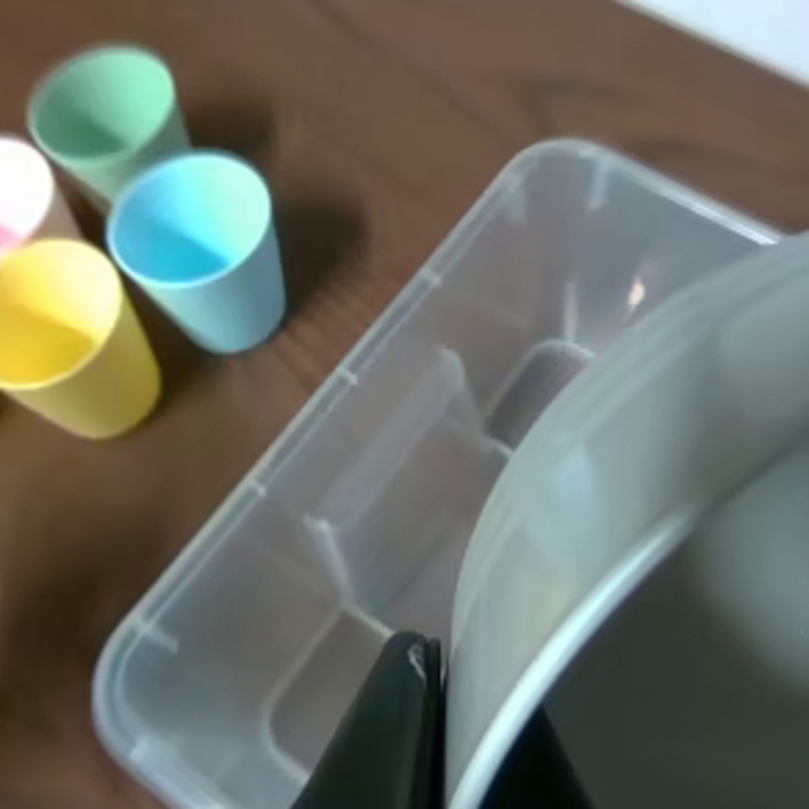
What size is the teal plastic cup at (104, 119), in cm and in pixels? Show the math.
True span: about 7.2 cm
Edge pixels: (54, 157), (168, 73)
Span in the image = sqrt((168 - 54)^2 + (157 - 73)^2) = 142 px
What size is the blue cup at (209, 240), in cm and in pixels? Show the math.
True span: about 9.4 cm
Edge pixels: (143, 175), (283, 314)
Span in the image = sqrt((283 - 143)^2 + (314 - 175)^2) = 197 px
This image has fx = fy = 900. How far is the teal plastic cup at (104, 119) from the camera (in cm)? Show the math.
Depth = focal length * true span / span in the image = 900 * 7.2 / 142 = 45.6 cm
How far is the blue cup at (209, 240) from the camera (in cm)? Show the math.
Depth = focal length * true span / span in the image = 900 * 9.4 / 197 = 42.9 cm
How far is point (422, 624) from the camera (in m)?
0.406
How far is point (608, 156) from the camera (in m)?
0.346
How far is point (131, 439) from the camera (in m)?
0.460
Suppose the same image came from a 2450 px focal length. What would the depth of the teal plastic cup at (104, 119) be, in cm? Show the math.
Depth = focal length * true span / span in the image = 2450 * 7.2 / 142 = 124.2 cm
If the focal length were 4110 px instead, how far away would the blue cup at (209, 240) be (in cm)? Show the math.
Depth = focal length * true span / span in the image = 4110 * 9.4 / 197 = 196.1 cm
